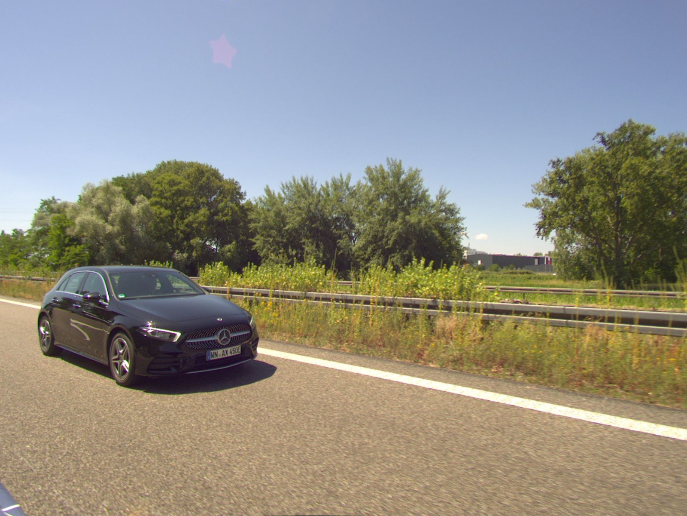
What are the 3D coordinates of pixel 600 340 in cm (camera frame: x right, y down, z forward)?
(357, 112, 623)

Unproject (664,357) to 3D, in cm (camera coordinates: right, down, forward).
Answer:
(371, 112, 522)

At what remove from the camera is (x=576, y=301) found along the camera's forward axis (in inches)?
263

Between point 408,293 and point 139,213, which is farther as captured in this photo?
point 139,213

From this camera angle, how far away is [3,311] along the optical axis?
13.4 metres

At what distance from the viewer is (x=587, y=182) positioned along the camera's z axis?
204 ft

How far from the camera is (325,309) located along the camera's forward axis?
9228 millimetres

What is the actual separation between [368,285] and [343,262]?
1384 inches

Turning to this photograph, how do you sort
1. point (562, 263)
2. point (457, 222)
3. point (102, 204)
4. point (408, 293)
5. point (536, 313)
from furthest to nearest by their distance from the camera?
point (562, 263)
point (102, 204)
point (457, 222)
point (408, 293)
point (536, 313)

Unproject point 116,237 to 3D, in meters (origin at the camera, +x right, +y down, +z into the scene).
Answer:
(-40.49, -3.52, 73.79)

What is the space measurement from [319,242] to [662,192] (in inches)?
1963

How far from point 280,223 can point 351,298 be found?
121 ft

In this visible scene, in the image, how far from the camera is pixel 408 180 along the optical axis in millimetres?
35665

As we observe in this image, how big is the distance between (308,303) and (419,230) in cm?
2499

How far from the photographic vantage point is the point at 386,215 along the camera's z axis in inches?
1486

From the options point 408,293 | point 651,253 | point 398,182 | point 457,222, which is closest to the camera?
point 408,293

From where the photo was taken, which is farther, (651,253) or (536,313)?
(651,253)

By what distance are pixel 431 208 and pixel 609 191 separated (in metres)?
43.5

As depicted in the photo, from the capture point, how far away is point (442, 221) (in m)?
40.3

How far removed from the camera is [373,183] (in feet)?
123

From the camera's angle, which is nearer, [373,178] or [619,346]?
[619,346]

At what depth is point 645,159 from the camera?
65.1 m

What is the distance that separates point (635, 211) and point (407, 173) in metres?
42.5
